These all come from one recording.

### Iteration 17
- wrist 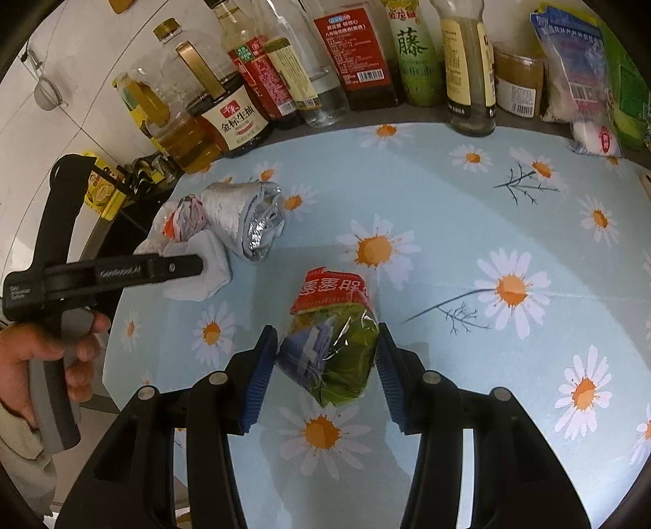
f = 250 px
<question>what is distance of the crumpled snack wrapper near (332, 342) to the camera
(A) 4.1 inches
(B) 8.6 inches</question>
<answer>(A)</answer>

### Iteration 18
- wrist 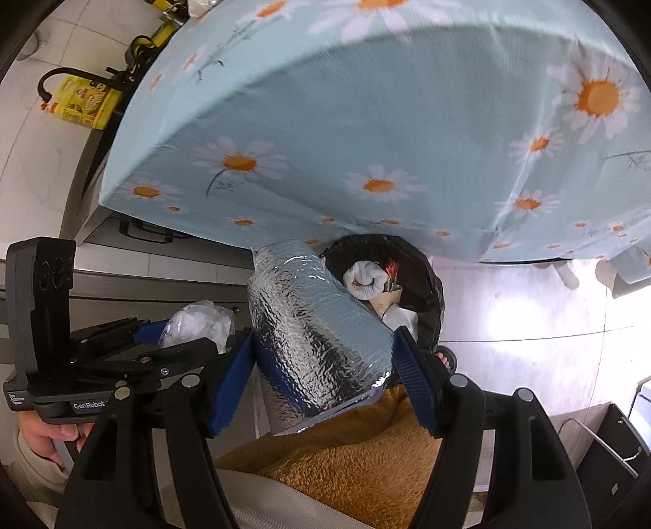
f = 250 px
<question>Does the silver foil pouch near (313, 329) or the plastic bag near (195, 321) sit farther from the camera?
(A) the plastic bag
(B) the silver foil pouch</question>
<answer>(A)</answer>
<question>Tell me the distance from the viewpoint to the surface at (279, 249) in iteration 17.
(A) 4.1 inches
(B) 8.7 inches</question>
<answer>(B)</answer>
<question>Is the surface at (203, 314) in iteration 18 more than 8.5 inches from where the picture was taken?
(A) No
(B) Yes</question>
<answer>(A)</answer>
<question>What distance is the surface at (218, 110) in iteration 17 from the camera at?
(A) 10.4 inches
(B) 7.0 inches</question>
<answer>(A)</answer>
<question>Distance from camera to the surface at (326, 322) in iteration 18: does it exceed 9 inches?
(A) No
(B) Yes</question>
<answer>(A)</answer>
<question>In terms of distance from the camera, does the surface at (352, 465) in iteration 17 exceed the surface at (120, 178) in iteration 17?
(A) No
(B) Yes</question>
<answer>(A)</answer>
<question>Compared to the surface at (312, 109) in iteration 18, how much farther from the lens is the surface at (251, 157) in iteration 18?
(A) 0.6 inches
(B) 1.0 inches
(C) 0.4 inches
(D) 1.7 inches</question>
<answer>(D)</answer>
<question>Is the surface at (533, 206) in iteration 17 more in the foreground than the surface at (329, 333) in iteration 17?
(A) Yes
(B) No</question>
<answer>(B)</answer>
